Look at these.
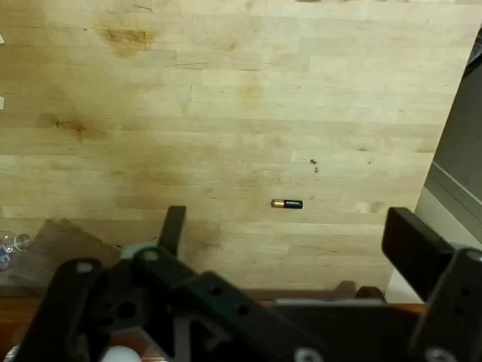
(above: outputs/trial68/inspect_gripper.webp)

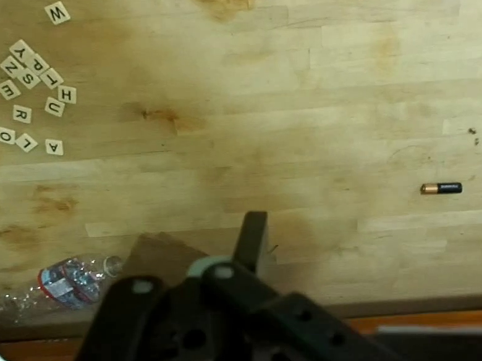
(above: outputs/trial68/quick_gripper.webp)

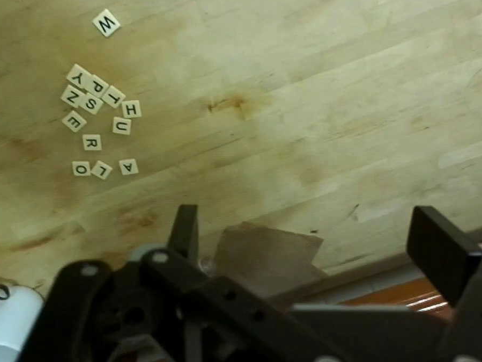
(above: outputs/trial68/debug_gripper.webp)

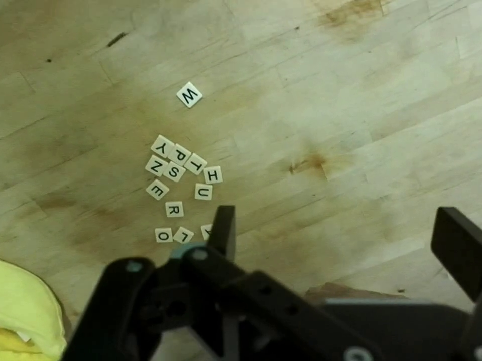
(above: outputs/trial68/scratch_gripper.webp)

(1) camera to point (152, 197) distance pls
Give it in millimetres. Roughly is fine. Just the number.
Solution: 417
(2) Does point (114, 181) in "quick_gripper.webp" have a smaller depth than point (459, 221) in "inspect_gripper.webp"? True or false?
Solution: True
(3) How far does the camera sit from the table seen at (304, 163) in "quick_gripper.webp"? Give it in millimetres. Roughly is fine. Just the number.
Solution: 567
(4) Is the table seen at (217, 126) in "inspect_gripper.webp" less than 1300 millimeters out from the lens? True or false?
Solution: True
